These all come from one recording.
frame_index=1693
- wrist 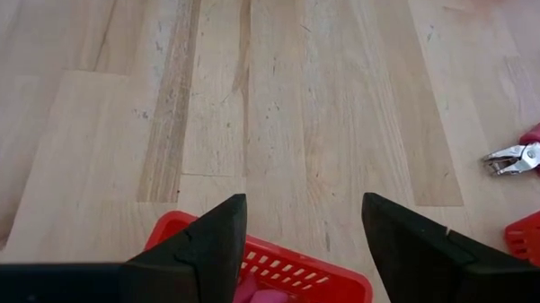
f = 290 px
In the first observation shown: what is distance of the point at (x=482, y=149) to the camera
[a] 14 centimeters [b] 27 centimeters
[b]
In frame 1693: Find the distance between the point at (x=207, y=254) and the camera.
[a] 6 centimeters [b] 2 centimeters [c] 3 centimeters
[a]
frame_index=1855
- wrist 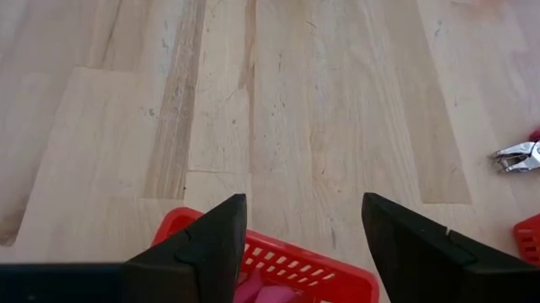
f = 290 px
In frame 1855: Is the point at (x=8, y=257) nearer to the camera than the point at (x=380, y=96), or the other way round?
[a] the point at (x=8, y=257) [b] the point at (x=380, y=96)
[a]
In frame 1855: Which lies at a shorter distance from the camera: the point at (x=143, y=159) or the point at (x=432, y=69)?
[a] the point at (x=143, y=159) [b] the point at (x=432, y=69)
[a]
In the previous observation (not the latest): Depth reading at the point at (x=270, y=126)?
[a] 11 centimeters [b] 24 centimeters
[b]
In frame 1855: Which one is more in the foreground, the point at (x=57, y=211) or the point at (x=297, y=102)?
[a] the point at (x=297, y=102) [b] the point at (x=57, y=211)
[b]
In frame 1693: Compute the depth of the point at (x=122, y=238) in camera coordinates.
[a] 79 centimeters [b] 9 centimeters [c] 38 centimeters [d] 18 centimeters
[d]
